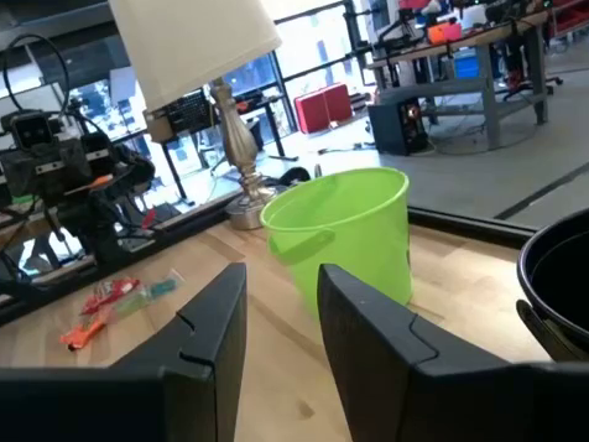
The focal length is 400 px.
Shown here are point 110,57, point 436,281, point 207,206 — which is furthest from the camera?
point 110,57

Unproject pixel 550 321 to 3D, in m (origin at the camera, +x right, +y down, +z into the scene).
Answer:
(0.107, 0.042, 0.180)

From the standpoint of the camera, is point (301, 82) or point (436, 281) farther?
point (301, 82)

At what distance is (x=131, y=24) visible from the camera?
51.6cm

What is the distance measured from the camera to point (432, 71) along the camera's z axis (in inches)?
125.75

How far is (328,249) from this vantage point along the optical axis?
0.341 metres

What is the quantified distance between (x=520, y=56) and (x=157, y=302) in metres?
3.657

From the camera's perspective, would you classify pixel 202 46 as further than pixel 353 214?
Yes

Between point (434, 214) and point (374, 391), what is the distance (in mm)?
487

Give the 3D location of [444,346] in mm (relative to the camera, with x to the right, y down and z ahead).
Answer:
(23, 19, 65)

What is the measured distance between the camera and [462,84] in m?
2.849

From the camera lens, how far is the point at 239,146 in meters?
0.681

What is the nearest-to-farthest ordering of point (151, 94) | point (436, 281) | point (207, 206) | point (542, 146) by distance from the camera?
point (436, 281) → point (151, 94) → point (207, 206) → point (542, 146)

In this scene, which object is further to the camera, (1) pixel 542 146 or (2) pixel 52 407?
(1) pixel 542 146

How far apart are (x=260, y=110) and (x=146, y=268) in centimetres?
338.4

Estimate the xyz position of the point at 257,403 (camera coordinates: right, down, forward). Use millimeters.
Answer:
(-31, 150, 330)

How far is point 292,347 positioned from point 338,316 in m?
0.312

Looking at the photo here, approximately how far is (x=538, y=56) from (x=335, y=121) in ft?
5.282

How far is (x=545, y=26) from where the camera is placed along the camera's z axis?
10.771 ft

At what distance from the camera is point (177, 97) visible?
51.8cm

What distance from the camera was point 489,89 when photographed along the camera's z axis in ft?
9.244

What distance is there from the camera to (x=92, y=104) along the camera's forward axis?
3.306 metres

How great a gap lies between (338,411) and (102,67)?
389.9cm
